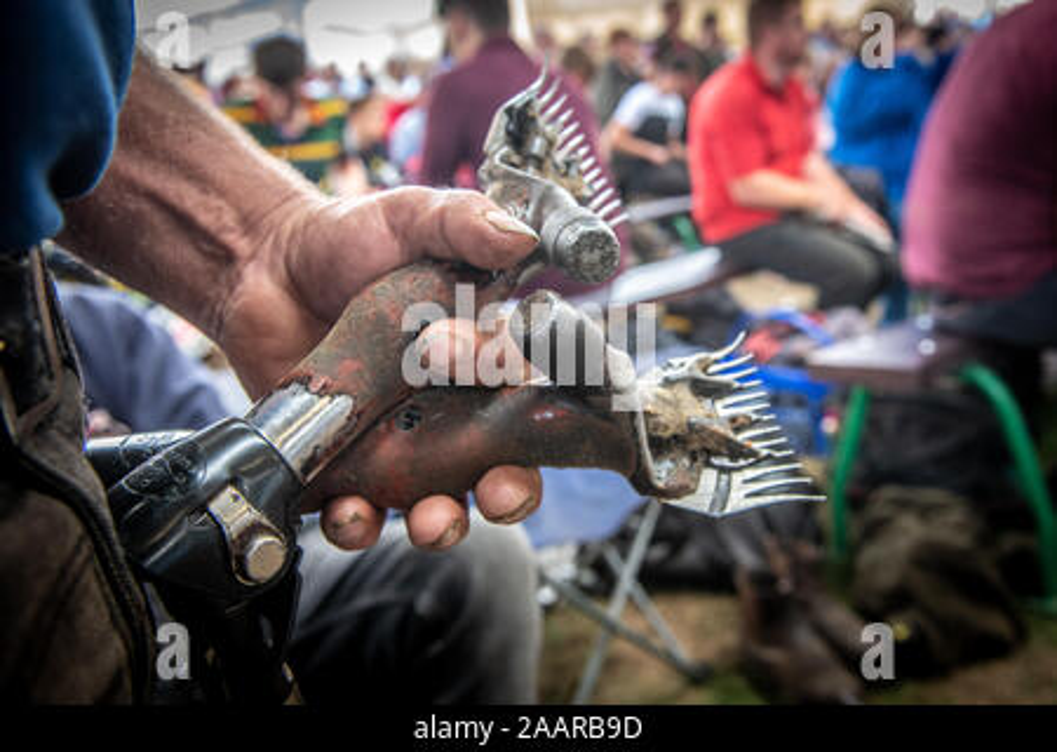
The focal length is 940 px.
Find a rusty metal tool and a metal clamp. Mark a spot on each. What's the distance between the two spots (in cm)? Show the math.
Rusty metal tool: at (400, 428), depth ≈ 44.3 cm
Metal clamp: at (247, 539), depth ≈ 36.7 cm
Offset across the image ≈ 6.2 cm
Depth offset = 44.3 - 36.7 = 7.6 cm
Total distance = sqrt(offset across the image^2 + depth offset^2) = sqrt(6.2^2 + 7.6^2) = 9.8 cm
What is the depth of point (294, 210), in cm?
51.6
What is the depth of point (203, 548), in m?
0.36
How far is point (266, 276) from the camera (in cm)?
51.4
